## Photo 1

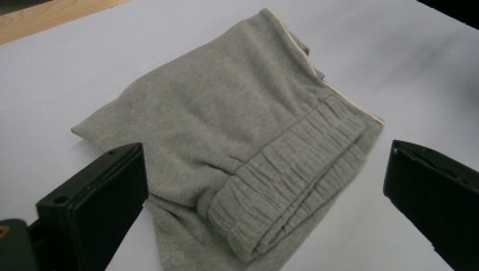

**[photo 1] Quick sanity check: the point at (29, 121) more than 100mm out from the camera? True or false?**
True

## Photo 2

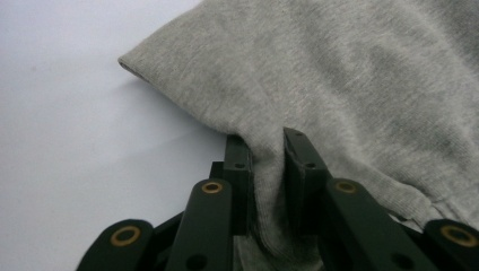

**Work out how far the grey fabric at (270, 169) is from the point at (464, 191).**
Roughly 68mm.

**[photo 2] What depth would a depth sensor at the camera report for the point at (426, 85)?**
It's about 96mm away.

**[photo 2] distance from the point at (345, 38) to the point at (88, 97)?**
About 124mm.

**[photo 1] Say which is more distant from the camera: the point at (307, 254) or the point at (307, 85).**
The point at (307, 85) sits farther back.

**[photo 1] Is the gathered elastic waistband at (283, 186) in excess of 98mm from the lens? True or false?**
True

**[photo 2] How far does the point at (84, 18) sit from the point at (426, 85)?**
I get 173mm.

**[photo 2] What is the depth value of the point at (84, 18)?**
Maybe 137mm.

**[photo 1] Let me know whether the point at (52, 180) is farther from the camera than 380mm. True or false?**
False

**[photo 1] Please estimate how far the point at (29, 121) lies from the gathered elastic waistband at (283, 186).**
Around 235mm, point to point.

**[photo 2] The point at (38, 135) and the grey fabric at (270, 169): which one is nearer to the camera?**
The grey fabric at (270, 169) is the nearer one.

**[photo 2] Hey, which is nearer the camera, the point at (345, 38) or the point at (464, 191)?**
That would be the point at (464, 191).

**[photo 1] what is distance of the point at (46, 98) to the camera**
It's about 240mm away.

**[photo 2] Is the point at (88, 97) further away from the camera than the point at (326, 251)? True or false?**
True

